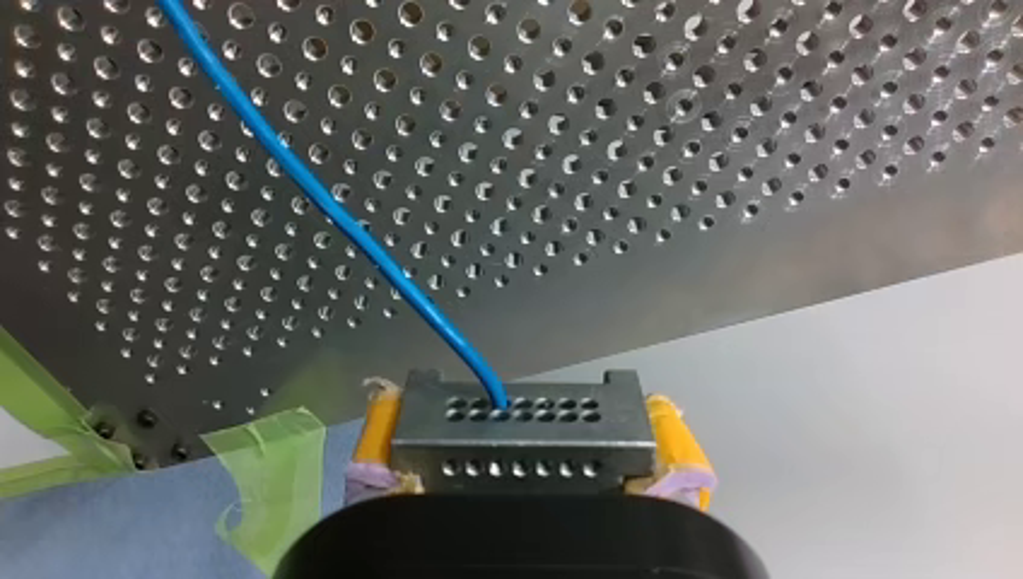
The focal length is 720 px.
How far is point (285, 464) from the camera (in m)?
0.435
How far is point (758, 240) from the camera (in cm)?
34.2
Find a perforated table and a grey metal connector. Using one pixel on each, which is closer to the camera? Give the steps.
Perforated table: pixel (727, 145), depth ≈ 31.0 cm
Grey metal connector: pixel (519, 445), depth ≈ 11.4 cm
Comparison: 11.4 < 31.0
Answer: grey metal connector
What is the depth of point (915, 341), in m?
0.389
